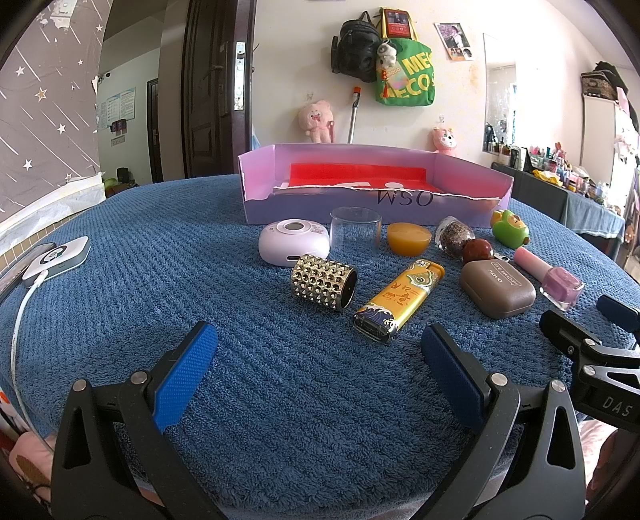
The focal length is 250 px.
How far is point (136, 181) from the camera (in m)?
3.205
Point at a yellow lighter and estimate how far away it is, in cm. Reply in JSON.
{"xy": [400, 300], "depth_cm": 12.4}
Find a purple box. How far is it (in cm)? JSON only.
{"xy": [460, 208], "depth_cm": 23.0}
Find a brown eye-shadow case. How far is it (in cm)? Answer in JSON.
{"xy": [496, 288], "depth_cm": 11.8}
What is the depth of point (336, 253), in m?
0.188
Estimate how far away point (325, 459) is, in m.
0.062
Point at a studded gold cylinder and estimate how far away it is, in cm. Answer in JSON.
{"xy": [324, 282], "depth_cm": 12.5}
